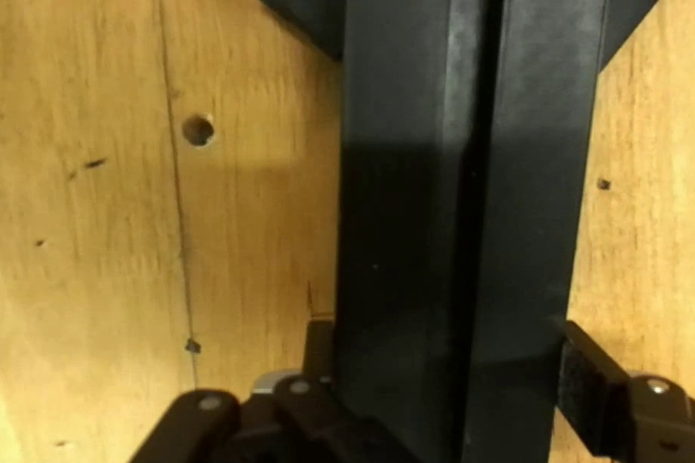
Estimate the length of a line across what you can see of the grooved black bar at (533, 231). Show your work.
Real span ≈ 2.5 cm
Edge pixels: (483, 227), (576, 236)
Apparent span = √((576 − 483)² + (236 − 227)²) = 93 px
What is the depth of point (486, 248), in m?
0.142
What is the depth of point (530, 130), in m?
0.136
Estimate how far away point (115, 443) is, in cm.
18.4
